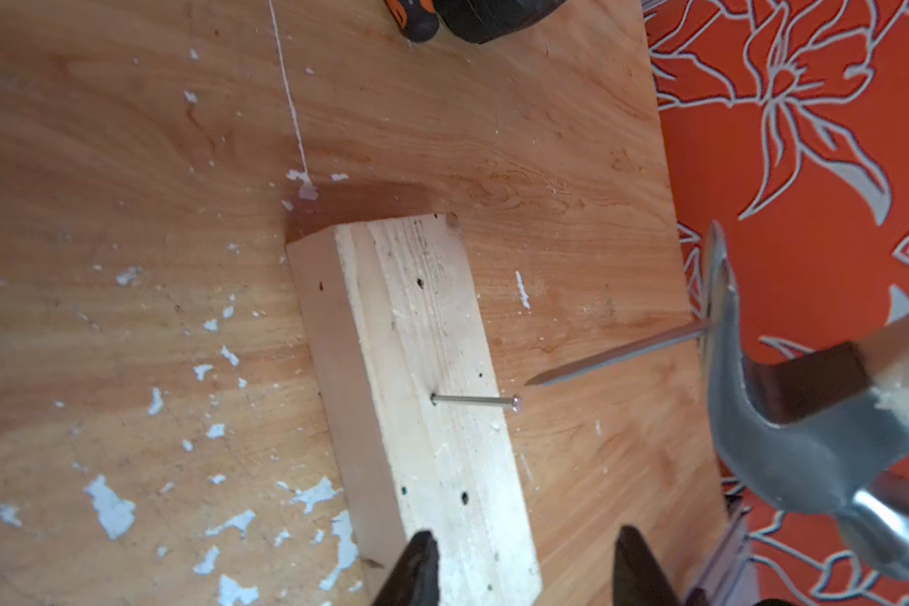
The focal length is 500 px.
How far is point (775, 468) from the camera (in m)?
0.14
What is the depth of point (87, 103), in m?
0.18
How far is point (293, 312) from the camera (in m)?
0.23
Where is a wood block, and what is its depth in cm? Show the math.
Position in the image: (385, 289)
Edges: (342, 477), (508, 437)
Size in pixels = sqrt((508 - 342)**2 + (477 - 437)**2) = 171 px
True size ~ 8.4 cm
Depth = focal length * true size / size in pixels = 500 * 8.4 / 171 = 24.6 cm
